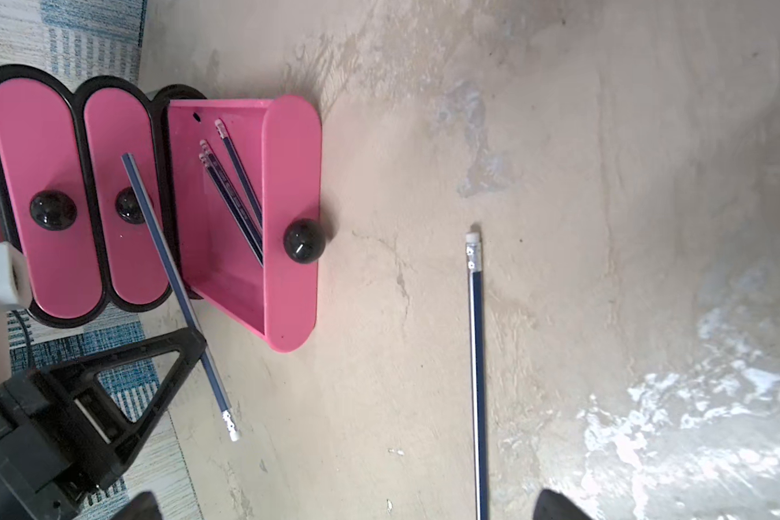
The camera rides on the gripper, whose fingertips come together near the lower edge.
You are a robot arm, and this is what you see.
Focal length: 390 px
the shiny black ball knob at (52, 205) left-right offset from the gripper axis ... Left by 238 mm
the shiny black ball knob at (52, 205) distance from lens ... 309 mm
